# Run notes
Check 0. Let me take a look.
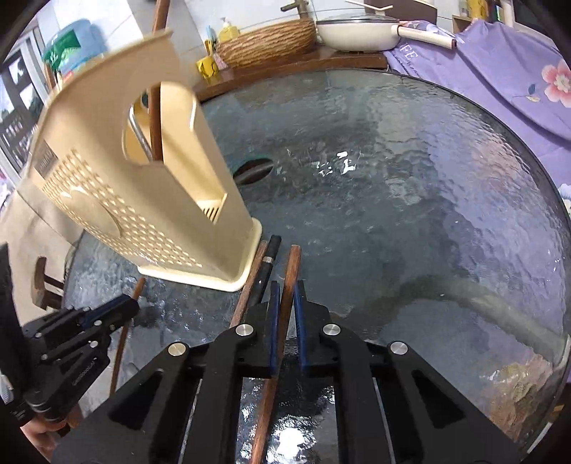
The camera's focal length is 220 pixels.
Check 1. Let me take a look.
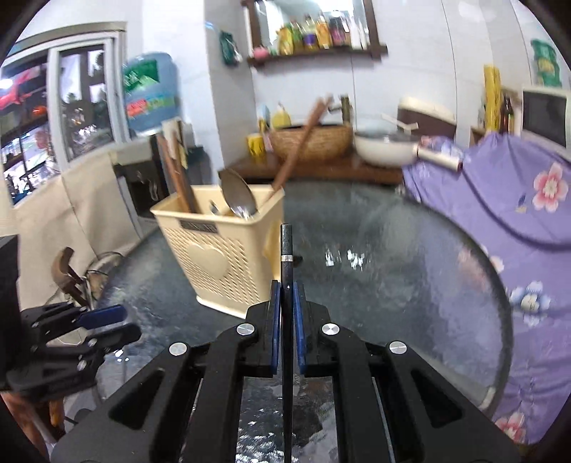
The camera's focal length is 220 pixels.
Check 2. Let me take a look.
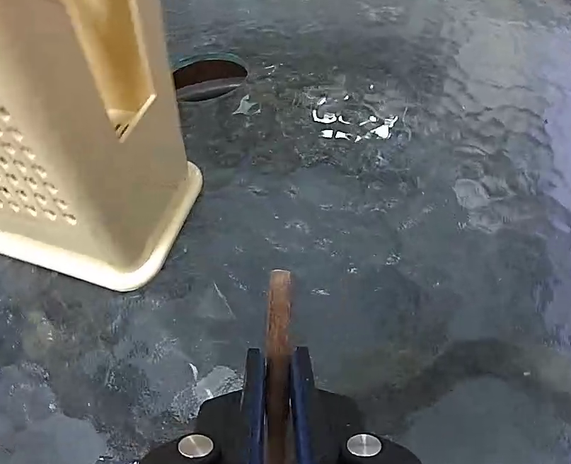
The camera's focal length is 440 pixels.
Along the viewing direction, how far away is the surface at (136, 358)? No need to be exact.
around 132 mm
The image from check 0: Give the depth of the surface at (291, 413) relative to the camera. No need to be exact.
around 94 mm
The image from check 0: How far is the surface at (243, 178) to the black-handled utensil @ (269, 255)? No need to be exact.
around 110 mm
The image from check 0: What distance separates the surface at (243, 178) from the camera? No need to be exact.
around 228 mm
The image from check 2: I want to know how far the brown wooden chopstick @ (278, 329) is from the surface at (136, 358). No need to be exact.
around 48 mm
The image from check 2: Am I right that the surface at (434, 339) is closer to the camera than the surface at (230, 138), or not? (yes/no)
yes
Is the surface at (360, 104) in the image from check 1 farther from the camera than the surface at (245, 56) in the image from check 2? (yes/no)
yes
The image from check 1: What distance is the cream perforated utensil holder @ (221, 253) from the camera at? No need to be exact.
around 208 mm
